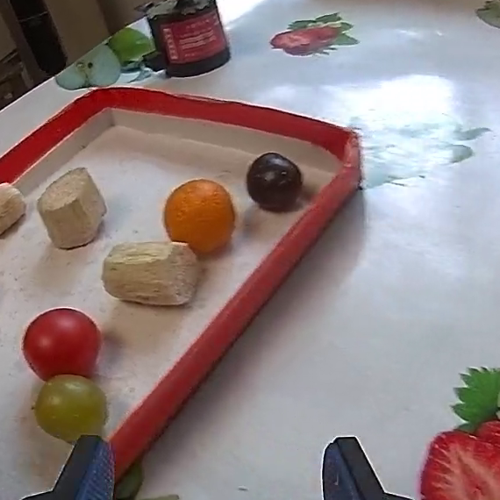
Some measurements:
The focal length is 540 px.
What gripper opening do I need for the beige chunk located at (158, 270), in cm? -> roughly 3 cm
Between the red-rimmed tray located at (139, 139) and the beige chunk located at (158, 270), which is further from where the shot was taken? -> the red-rimmed tray
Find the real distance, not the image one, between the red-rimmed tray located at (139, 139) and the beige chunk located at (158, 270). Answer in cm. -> roughly 16 cm
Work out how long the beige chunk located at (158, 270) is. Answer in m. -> roughly 0.04 m
